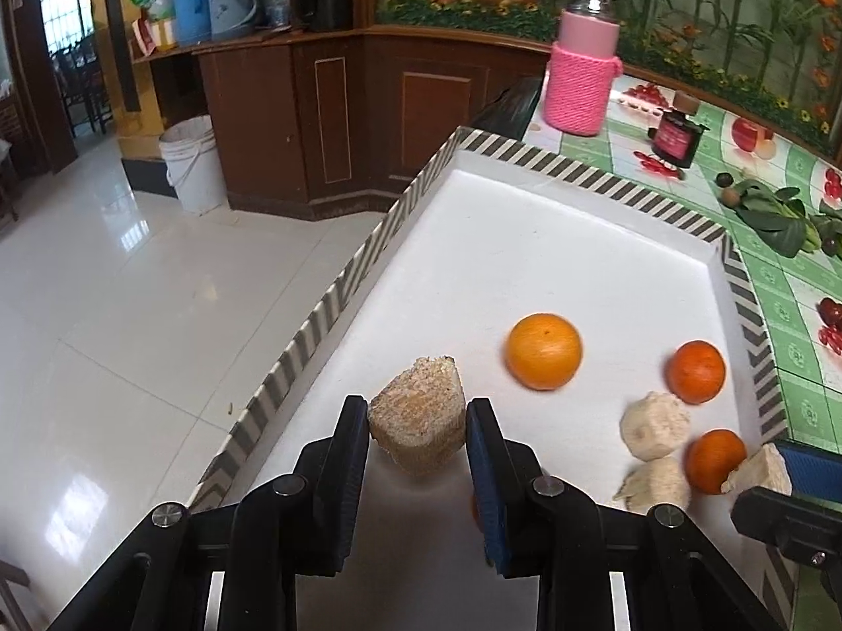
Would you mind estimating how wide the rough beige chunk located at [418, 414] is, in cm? ~2.9 cm.
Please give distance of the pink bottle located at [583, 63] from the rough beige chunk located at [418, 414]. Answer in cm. ~42.2 cm.
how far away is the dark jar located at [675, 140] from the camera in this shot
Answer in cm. ~37.7 cm.
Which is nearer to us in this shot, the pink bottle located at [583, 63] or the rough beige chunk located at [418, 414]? The rough beige chunk.
